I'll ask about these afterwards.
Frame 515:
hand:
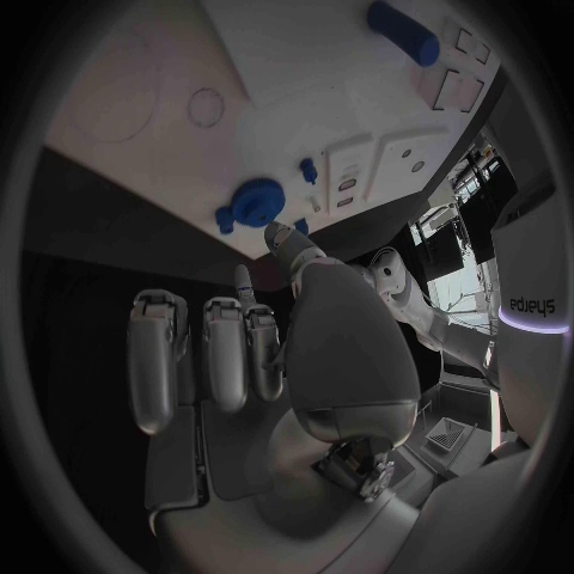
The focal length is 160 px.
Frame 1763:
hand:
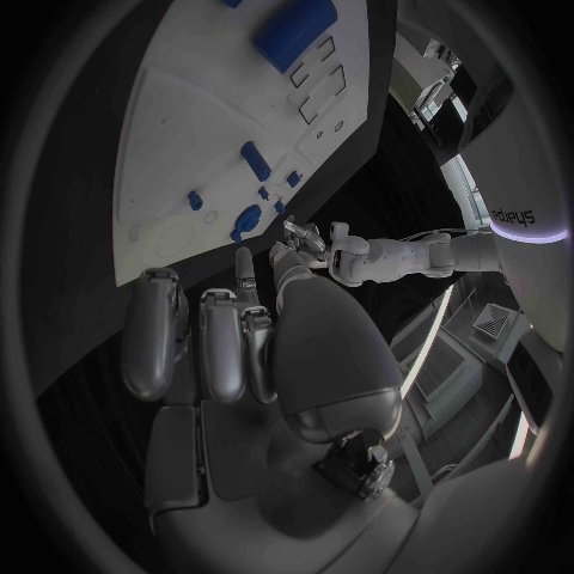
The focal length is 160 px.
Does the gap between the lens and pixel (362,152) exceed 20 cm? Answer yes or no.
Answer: Yes.
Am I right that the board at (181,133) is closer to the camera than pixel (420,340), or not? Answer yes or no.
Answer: Yes.
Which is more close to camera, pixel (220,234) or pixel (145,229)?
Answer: Pixel (145,229).
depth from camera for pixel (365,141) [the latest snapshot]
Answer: 38.7 cm.
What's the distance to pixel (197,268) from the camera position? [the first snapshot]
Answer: 28.3 cm.
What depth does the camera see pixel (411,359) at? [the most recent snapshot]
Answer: 170.4 cm.
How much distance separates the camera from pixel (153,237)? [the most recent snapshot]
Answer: 16.0 cm.
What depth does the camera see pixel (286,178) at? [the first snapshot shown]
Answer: 15.6 cm.
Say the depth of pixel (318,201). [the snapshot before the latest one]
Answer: 20.9 cm.
